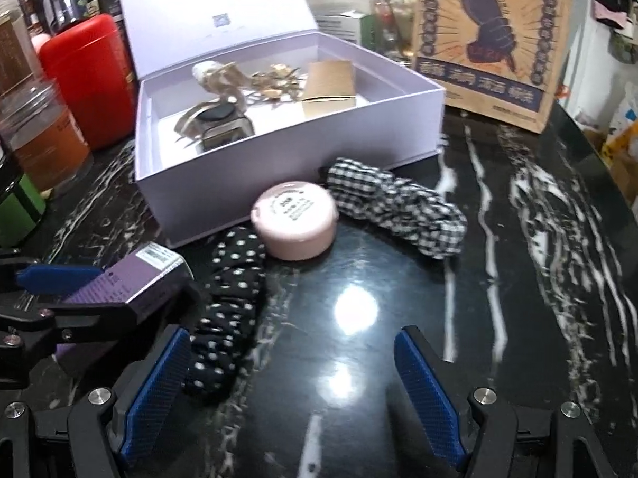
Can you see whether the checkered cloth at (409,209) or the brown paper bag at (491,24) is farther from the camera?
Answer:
the brown paper bag
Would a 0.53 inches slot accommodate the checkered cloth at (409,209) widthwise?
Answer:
nope
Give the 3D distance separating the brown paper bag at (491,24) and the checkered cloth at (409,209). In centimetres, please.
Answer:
22.0 centimetres
